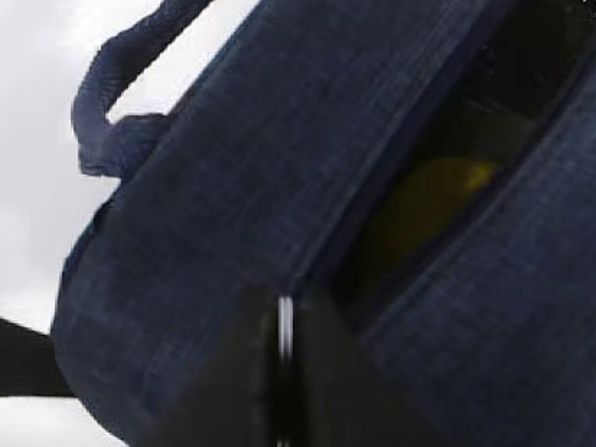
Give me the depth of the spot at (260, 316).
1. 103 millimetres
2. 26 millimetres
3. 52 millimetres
1

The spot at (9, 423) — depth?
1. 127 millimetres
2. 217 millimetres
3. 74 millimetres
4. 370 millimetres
4

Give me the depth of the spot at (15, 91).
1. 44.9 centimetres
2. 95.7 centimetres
1

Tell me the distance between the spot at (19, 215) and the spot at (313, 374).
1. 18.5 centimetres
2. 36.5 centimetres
2

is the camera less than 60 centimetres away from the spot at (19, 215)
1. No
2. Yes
2

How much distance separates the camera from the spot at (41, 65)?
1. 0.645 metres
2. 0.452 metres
2

